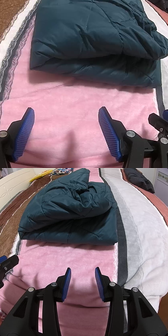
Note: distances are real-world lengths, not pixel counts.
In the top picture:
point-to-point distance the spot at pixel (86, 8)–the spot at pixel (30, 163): 26cm
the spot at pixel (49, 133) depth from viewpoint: 18cm
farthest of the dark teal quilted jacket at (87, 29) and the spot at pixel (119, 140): the dark teal quilted jacket at (87, 29)
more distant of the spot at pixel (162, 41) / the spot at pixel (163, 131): the spot at pixel (162, 41)
